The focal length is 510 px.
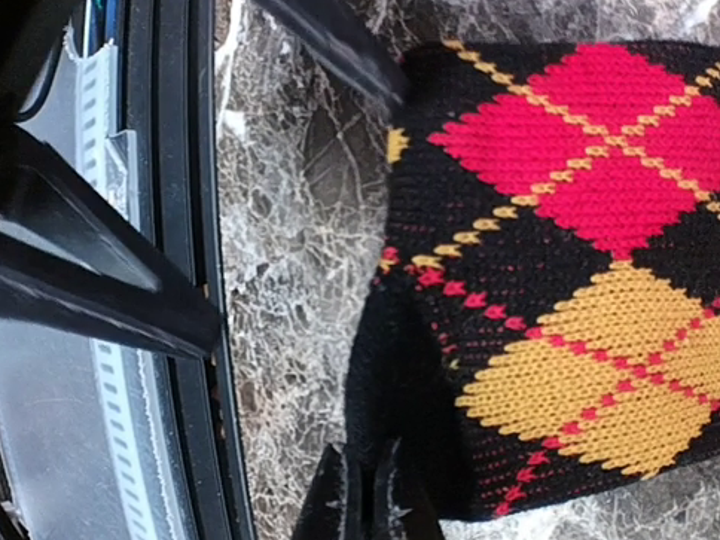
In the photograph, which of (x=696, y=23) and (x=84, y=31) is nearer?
(x=696, y=23)

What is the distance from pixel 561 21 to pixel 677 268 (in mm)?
65

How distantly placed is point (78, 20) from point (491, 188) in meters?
0.295

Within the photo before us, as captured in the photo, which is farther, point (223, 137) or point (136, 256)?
point (223, 137)

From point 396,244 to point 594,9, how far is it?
75mm

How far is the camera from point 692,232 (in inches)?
2.90

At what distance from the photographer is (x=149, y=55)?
20.5 centimetres

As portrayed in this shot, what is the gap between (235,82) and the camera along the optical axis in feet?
0.560

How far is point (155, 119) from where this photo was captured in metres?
0.204

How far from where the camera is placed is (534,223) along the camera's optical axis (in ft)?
0.256

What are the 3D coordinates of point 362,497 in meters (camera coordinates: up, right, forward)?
(-0.034, 0.000, 0.071)

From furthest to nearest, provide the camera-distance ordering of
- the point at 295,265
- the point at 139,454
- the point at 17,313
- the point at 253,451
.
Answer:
the point at 139,454 > the point at 253,451 > the point at 295,265 > the point at 17,313

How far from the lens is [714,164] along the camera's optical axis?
0.073 meters

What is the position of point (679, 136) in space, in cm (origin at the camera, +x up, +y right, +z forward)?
(2.3, 5.4, 7.4)

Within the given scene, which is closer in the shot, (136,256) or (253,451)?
(136,256)

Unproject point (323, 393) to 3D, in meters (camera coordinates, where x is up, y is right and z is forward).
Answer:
(-0.039, -0.012, 0.158)

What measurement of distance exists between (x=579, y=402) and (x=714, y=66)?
2.59 inches

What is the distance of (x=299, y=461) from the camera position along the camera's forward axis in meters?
0.169

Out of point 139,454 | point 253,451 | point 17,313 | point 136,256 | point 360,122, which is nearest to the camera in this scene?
point 17,313

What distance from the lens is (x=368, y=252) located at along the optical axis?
0.143 m

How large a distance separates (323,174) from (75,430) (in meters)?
0.270

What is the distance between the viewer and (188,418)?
20.9cm

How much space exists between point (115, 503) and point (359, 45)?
31.2 centimetres
